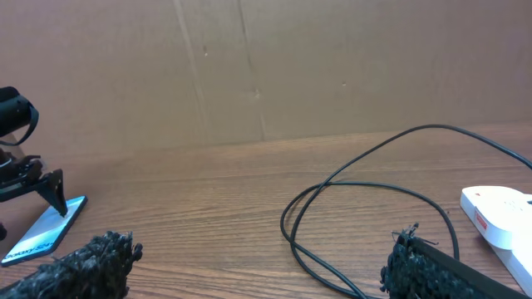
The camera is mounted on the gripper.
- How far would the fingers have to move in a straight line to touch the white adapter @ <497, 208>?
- Something like 30.3 centimeters.
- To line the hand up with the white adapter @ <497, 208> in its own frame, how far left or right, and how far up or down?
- Shift 24.0 centimeters right and 10.0 centimeters down.
